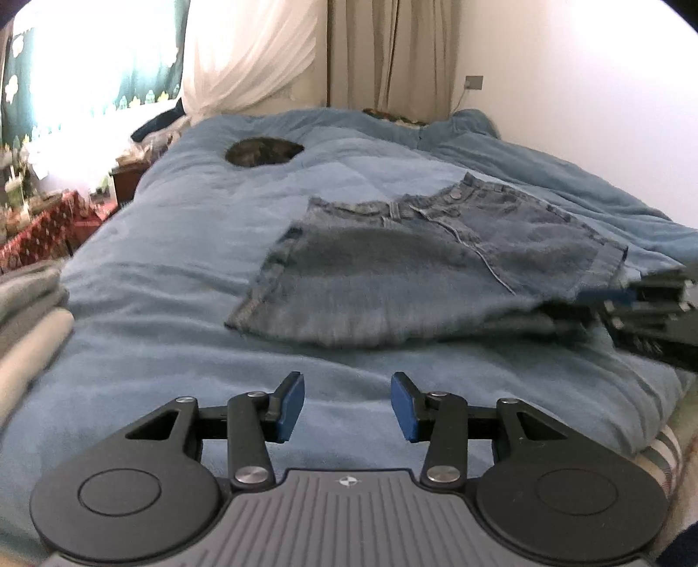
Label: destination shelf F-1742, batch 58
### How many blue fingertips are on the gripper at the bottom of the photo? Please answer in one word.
Two

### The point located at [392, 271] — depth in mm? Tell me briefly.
Maybe 317 mm.

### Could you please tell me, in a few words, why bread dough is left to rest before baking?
So the yeast makes it rise

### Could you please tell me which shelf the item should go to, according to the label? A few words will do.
Shelf F-1742

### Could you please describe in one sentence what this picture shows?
A robot gripper is in front of a bed with blue bedding and a denim garment laid on it, while another robotic arm reaches in from the right.

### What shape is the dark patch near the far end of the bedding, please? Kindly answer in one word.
Oval

